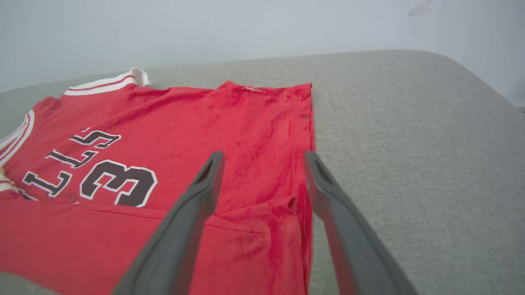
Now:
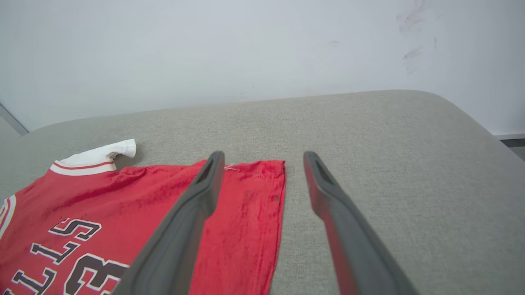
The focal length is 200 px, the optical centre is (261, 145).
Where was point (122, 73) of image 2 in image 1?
[82, 29]
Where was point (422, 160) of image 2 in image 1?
[435, 124]
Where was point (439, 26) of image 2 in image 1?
out of view
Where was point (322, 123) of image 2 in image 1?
[316, 83]
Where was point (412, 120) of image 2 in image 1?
[421, 80]
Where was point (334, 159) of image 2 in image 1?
[330, 122]
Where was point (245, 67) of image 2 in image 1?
[227, 21]
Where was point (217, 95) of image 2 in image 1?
[196, 56]
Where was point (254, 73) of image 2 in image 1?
[239, 29]
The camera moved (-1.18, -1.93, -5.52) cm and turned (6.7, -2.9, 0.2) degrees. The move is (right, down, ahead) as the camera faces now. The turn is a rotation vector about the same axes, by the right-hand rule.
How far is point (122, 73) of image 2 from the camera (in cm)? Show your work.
Same point in image 1: (82, 29)
Lens distortion: too large to triangulate
Depth ~ 62.3 cm
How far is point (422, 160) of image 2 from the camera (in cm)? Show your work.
Same point in image 1: (435, 124)
Lens distortion: too large to triangulate
Depth ~ 26.1 cm
